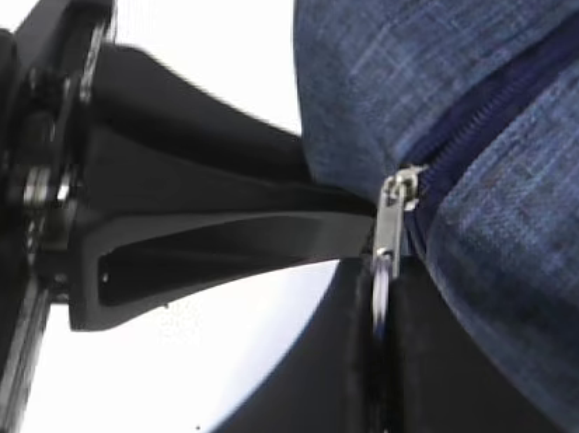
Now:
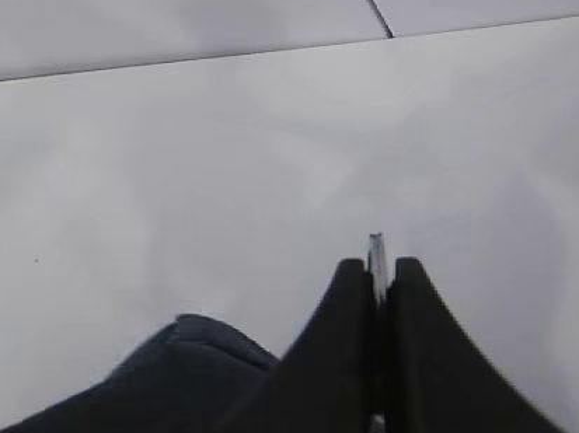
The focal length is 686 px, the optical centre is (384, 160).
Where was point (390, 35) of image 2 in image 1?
out of view
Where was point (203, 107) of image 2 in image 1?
out of view
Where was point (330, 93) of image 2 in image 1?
out of view
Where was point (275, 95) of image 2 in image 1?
out of view
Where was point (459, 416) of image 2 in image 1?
on the gripper
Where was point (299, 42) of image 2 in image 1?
out of view
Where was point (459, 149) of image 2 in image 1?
out of view
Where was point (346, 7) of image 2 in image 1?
out of view
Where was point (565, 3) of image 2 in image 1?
out of view
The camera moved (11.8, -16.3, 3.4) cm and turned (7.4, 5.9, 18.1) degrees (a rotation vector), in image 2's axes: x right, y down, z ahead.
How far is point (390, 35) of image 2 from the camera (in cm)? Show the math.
In image 1: out of view, so can't triangulate
Depth by eye: about 41.7 cm
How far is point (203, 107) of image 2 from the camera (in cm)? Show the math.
In image 1: out of view, so can't triangulate
Depth by eye: about 45.5 cm
